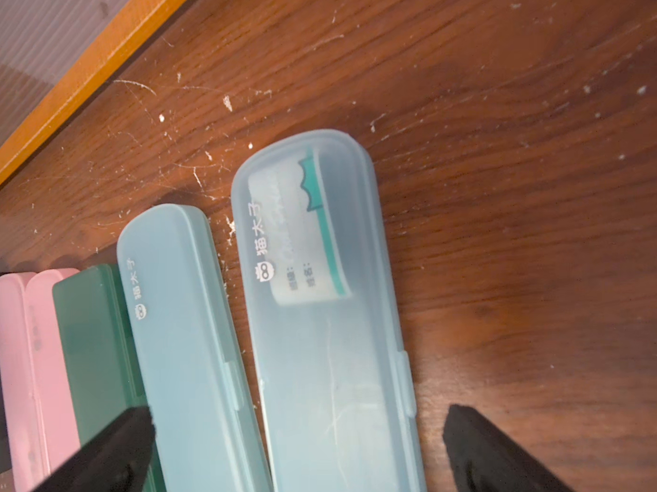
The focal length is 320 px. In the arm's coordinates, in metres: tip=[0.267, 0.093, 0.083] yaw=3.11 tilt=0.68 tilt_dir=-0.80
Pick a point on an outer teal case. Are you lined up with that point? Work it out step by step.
Outer teal case: at (329, 328)
Where the gripper would land if lowered straight down: (348, 365)
Gap right in the picture ≈ -0.009 m
Gap up in the picture ≈ 0.015 m
Picture right, in the arm's axes = (cos(yaw), sin(yaw)) = (cos(3.11), sin(3.11)) = (-1.000, 0.032)
Picture up, in the arm's axes = (-sin(yaw), cos(yaw)) = (-0.032, -1.000)
Move = gap right × picture right + gap up × picture up = -0.009 × (-1.000, 0.032) + 0.015 × (-0.032, -1.000) = (0.009, -0.015) m
New position = tip + move = (0.267, 0.093) + (0.009, -0.015) = (0.276, 0.078) m
Length of the move = √(0.009² + (-0.015)²) = 0.017 m
Lined up (within 0.02 m)? 0.017 < 0.02, so yes
